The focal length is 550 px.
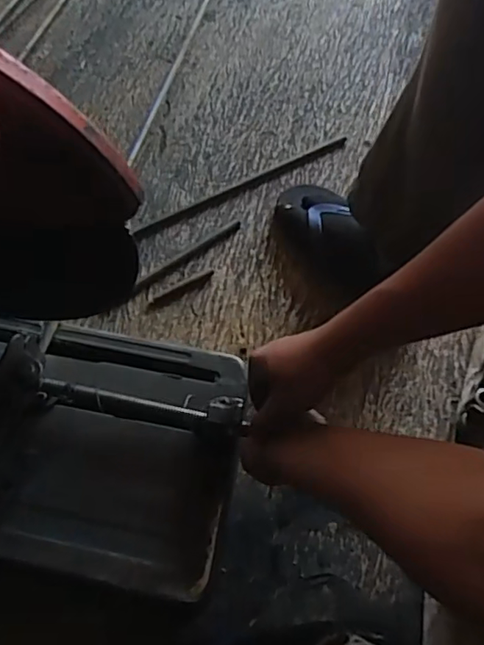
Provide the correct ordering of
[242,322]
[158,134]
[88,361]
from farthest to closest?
[158,134]
[242,322]
[88,361]

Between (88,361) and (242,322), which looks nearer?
(88,361)

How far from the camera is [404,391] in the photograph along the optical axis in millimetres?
703

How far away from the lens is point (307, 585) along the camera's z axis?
59.0cm

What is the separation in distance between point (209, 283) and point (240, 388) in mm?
190

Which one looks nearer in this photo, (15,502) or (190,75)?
(15,502)

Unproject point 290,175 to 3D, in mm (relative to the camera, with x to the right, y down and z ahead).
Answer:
(72, -225, 833)

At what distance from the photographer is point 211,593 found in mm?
571

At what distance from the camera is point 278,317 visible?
72.7 cm

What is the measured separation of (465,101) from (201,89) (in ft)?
1.821

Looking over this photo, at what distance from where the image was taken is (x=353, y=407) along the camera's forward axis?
2.230 ft

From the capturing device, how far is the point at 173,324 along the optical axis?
27.93 inches

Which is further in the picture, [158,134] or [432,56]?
[158,134]

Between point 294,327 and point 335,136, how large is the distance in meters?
0.348

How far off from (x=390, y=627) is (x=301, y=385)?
0.292 m

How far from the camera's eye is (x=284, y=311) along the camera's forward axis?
731 millimetres

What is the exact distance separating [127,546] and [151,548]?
0.90 inches

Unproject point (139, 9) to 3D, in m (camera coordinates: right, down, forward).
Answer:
(-0.191, -0.581, 0.984)

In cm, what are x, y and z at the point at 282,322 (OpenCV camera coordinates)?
(5.2, -0.1, 72.3)

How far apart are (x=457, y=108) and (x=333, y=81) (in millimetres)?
528

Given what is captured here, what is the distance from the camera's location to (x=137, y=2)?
0.992 meters

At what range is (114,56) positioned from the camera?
0.930 metres

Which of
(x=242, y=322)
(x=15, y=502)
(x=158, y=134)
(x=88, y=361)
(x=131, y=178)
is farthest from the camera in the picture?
(x=158, y=134)
